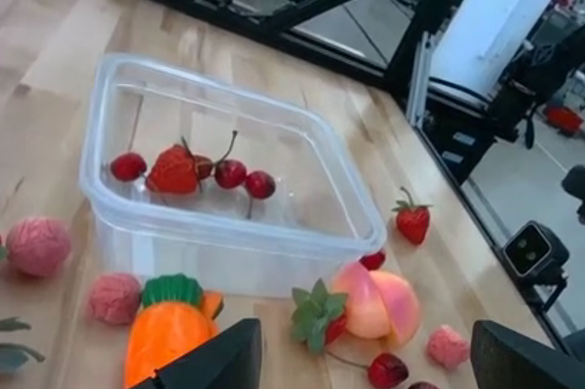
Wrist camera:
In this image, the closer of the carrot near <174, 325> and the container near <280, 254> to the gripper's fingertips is the carrot.
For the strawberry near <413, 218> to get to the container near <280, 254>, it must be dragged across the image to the left.
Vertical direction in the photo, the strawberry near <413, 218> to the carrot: down.
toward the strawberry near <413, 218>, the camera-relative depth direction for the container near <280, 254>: farther
